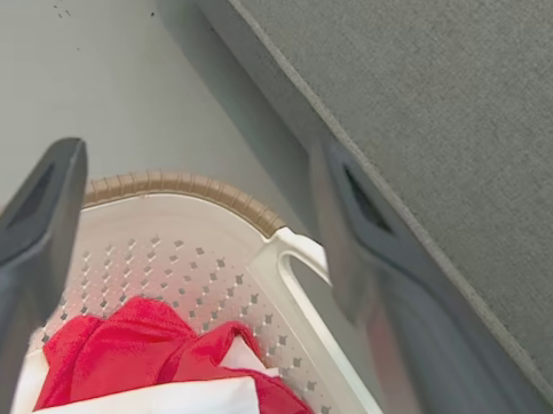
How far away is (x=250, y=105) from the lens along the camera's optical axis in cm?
52.4

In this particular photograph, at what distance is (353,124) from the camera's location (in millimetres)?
364

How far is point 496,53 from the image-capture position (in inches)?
10.78

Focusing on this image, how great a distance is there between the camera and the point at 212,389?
289 mm

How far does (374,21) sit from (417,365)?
0.279 m

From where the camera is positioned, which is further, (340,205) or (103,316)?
(103,316)

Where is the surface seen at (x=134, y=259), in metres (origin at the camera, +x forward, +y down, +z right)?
(0.318, 0.030, -0.080)

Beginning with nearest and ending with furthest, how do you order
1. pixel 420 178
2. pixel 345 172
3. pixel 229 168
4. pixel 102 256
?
pixel 345 172, pixel 102 256, pixel 420 178, pixel 229 168

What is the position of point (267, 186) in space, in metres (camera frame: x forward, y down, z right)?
(0.483, -0.018, -0.007)

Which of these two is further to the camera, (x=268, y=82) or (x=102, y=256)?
(x=268, y=82)

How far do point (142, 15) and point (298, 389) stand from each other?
1.293ft

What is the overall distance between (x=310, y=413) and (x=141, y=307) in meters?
0.120

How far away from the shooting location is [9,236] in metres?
0.077

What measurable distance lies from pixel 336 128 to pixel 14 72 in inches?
11.21

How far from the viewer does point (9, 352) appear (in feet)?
0.234

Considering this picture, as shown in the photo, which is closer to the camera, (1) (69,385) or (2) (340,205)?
(2) (340,205)

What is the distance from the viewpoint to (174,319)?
361 millimetres

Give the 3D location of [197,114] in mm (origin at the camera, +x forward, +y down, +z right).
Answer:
(497, -83, -70)

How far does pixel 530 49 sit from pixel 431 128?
6.7cm

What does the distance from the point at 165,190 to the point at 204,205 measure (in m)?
0.022

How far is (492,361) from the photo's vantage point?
7.0 cm

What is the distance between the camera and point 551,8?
252 mm

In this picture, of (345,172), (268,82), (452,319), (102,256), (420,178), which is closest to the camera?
(452,319)
